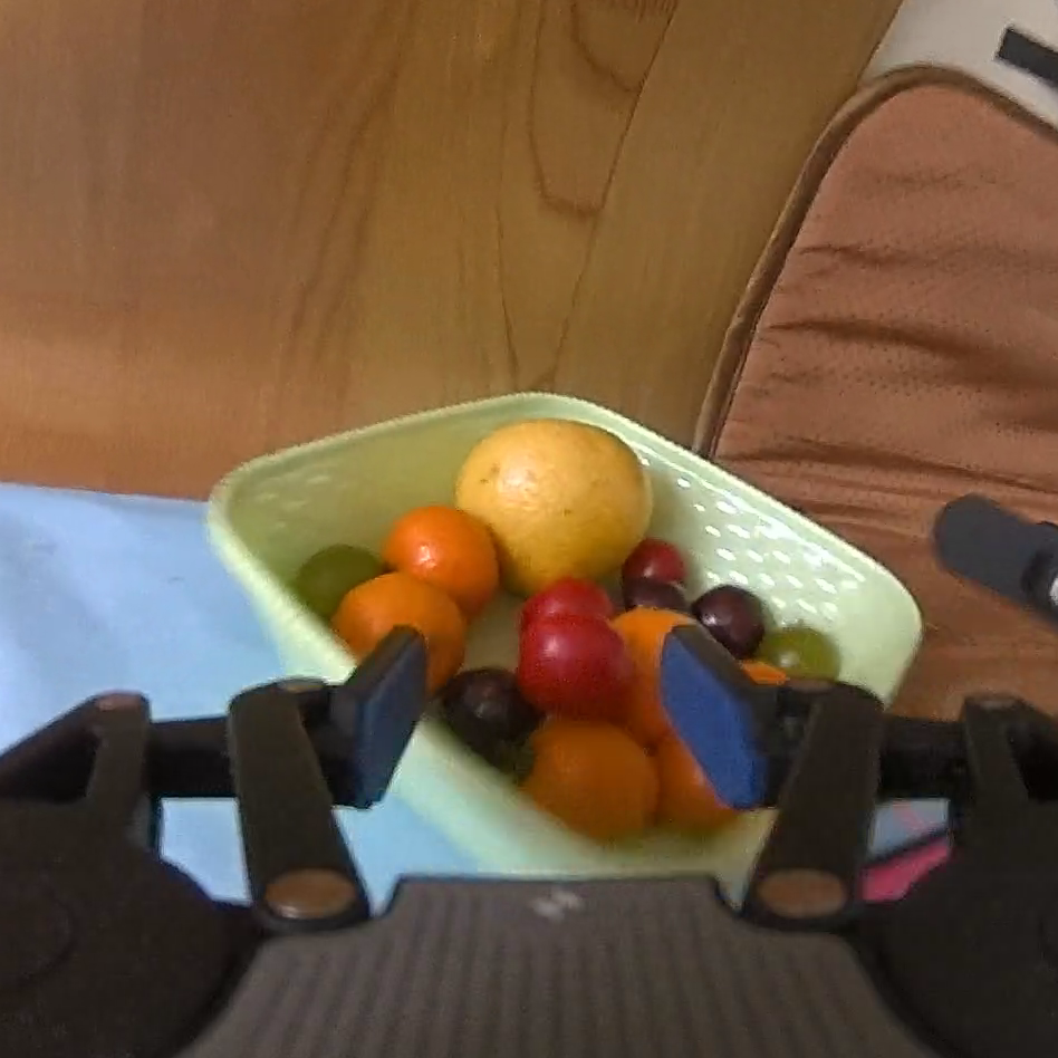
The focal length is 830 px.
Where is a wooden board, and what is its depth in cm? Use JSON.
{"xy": [135, 90], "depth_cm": 23.9}
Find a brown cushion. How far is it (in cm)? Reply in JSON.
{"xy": [967, 307], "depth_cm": 35.9}
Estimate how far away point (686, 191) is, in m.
0.318
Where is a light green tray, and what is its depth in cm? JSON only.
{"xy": [278, 509], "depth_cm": 23.3}
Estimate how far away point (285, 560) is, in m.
0.234
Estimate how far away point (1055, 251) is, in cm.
35.4
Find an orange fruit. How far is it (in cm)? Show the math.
Pixel: (433, 544)
Edge pixels: (397, 520), (498, 585)
Span in the image = √((498 - 397)² + (585 - 520)²) = 120 px
Real span ≈ 3.7 cm
Depth = focal length × real span / span in the image = 830 × 3.7 / 120 = 25.6 cm
